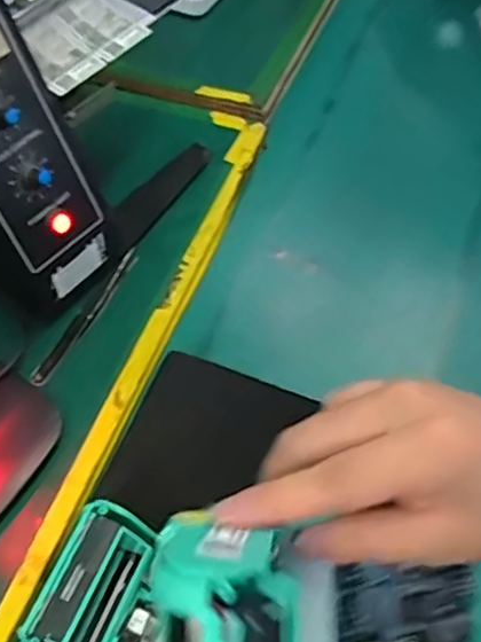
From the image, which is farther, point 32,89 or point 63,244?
point 63,244

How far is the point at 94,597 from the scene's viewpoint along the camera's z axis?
310mm

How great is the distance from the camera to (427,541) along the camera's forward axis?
23.9 centimetres

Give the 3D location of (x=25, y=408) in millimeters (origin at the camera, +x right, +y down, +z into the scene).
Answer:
(-133, 54, 404)

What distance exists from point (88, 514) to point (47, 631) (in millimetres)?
56

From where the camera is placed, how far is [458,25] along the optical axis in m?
0.670

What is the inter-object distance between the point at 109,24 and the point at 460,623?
1.216 ft

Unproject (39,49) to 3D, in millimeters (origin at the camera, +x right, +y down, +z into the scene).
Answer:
(-122, -164, 394)

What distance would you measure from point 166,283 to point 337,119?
229 millimetres

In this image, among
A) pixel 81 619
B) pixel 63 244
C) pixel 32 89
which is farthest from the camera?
pixel 63 244

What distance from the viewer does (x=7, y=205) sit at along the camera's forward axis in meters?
0.383

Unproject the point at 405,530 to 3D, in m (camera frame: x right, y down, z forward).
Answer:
(0.053, 0.069, 0.237)

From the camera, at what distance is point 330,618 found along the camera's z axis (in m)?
0.265

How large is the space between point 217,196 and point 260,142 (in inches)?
2.44

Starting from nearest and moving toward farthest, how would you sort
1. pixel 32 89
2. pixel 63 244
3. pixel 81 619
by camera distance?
pixel 81 619
pixel 32 89
pixel 63 244

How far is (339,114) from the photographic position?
0.600m

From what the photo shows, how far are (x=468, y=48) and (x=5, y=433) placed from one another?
0.540 m

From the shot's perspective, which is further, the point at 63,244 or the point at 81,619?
the point at 63,244

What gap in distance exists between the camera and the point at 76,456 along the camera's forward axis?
0.404m

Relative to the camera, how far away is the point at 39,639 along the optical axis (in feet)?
0.980

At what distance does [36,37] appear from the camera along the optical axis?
1.300ft

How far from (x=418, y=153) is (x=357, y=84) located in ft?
0.256
